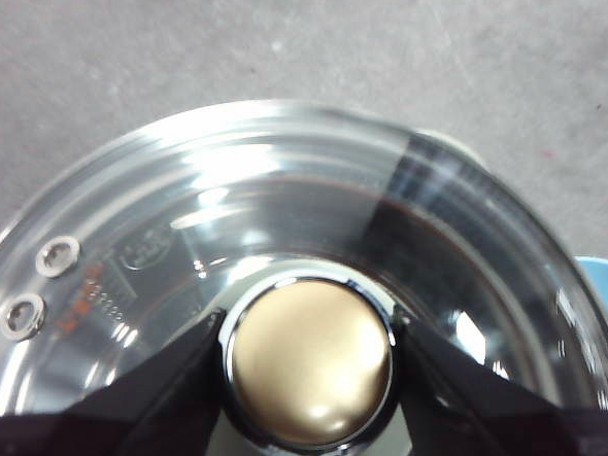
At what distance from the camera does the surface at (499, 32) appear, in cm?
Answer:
Looks like 47.9 centimetres.
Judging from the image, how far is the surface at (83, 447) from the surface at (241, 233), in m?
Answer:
About 0.133 metres apart.
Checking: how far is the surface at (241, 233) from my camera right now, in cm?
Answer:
Its depth is about 19.0 centimetres.
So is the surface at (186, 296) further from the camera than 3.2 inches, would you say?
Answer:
Yes.
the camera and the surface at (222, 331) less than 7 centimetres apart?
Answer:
No.
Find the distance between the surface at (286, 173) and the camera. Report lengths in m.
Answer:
About 0.190 metres.
